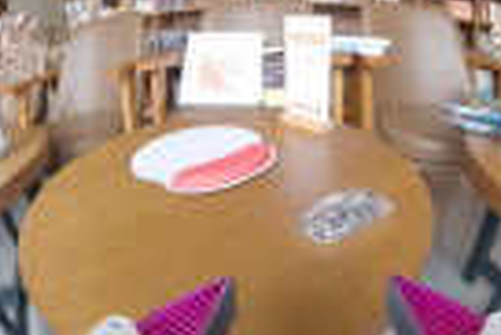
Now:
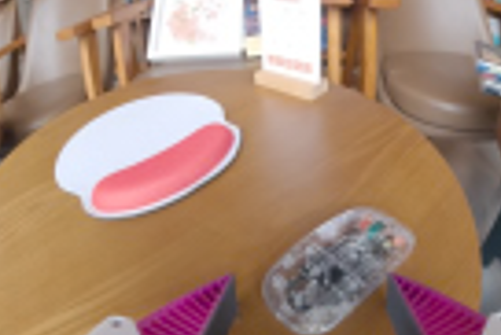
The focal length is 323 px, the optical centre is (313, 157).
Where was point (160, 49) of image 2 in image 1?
[190, 96]
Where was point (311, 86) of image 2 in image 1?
[322, 123]
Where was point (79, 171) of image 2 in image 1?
[155, 167]
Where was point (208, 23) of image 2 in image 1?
[231, 77]
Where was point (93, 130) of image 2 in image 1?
[158, 146]
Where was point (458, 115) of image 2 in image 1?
[438, 152]
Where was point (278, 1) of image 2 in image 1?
[300, 63]
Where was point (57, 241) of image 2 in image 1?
[143, 207]
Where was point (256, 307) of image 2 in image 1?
[293, 234]
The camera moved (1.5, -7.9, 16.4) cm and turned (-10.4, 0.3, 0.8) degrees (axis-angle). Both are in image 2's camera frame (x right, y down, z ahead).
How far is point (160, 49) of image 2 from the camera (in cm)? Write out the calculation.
Match in image 1: (190, 96)
Lens distortion: too large to triangulate
Depth by eye ≈ 88.3 cm
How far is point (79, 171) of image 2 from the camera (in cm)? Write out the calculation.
Match in image 1: (155, 167)
Lens distortion: too large to triangulate
Depth by eye ≈ 30.2 cm
